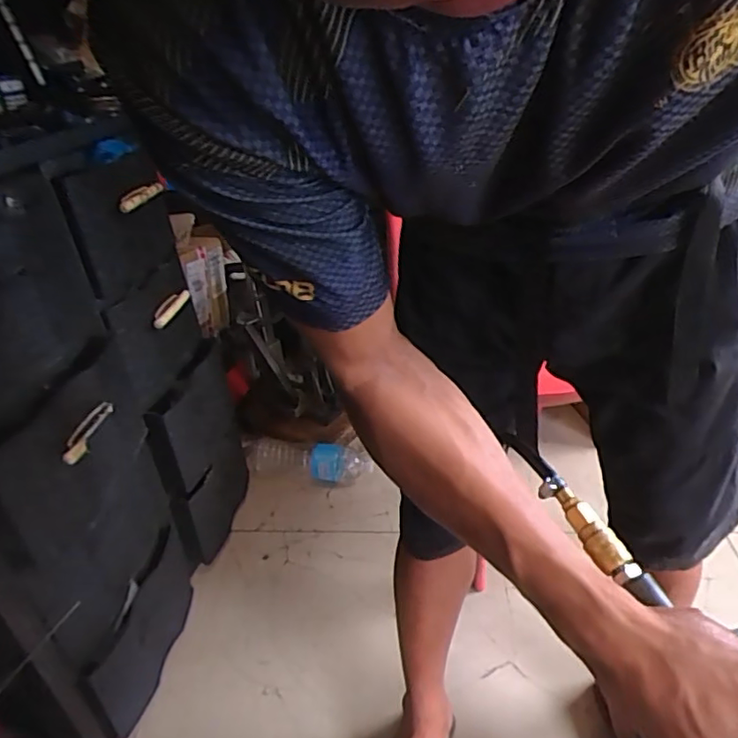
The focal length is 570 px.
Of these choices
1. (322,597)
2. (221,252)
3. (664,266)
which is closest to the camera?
(664,266)

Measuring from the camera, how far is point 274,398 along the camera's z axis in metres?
1.55

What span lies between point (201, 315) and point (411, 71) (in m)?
1.23

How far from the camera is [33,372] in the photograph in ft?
2.40

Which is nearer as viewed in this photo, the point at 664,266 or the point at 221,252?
the point at 664,266

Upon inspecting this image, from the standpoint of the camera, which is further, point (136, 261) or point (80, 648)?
point (136, 261)

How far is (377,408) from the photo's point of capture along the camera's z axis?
1.283 feet

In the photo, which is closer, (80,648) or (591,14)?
(591,14)

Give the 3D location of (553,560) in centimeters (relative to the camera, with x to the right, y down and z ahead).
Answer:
(10.8, 11.2, 33.6)

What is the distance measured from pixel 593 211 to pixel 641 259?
0.06 metres

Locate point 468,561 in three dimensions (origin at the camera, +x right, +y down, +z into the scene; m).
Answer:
(0.134, 0.259, 0.774)

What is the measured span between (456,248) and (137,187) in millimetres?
640

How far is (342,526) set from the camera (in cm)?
130.1

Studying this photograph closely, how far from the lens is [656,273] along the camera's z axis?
0.51 meters

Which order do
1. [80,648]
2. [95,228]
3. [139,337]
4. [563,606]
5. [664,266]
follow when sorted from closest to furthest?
[563,606] < [664,266] < [80,648] < [95,228] < [139,337]

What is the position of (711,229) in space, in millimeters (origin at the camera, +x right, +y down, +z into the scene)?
(288, -118, 482)

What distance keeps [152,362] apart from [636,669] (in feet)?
2.97

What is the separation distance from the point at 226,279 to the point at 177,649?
0.93 m

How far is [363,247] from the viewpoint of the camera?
33.6 cm

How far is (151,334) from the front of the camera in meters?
1.05

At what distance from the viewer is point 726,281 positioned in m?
0.51

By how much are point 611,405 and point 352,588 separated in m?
0.74

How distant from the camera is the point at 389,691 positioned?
38.91 inches
